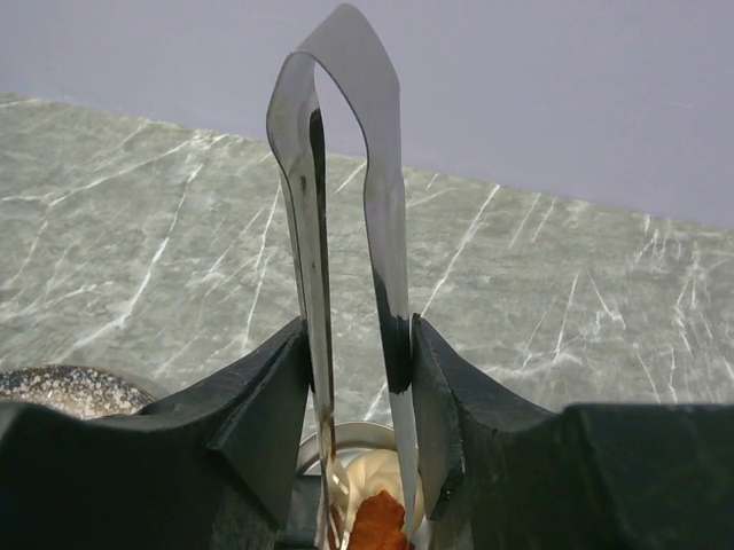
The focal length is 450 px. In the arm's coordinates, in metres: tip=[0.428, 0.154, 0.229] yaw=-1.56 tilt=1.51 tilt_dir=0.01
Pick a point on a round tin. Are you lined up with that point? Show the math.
Round tin: pixel (356, 438)
Going straight down, the gripper lands at: (368, 463)
Error right in the picture ≈ -0.009 m
Error up in the picture ≈ 0.016 m
Picture right, in the arm's axes = (cos(yaw), sin(yaw)) = (cos(-1.56), sin(-1.56)) = (0.011, -1.000)
Picture up, in the arm's axes = (-sin(yaw), cos(yaw)) = (1.000, 0.011)
Move = error right * picture right + error up * picture up = -0.009 * (0.011, -1.000) + 0.016 * (1.000, 0.011) = (0.016, 0.009) m
New position = tip + move = (0.428, 0.154) + (0.016, 0.009) = (0.444, 0.163) m
Distance to move = sqrt(0.016^2 + 0.009^2) = 0.018 m
Lined up (within 0.02 m)? 0.018 < 0.02, so yes
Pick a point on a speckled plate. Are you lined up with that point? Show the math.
Speckled plate: pixel (83, 392)
Going straight down, the gripper lands at: (368, 463)
Error right in the picture ≈ -0.220 m
Error up in the picture ≈ 0.054 m
Picture right, in the arm's axes = (cos(yaw), sin(yaw)) = (cos(-1.56), sin(-1.56)) = (0.011, -1.000)
Picture up, in the arm's axes = (-sin(yaw), cos(yaw)) = (1.000, 0.011)
Move = error right * picture right + error up * picture up = -0.220 * (0.011, -1.000) + 0.054 * (1.000, 0.011) = (0.052, 0.221) m
New position = tip + move = (0.428, 0.154) + (0.052, 0.221) = (0.480, 0.375) m
Distance to move = sqrt(0.052^2 + 0.221^2) = 0.227 m
Lined up (within 0.02 m)? 0.227 >= 0.02, so no
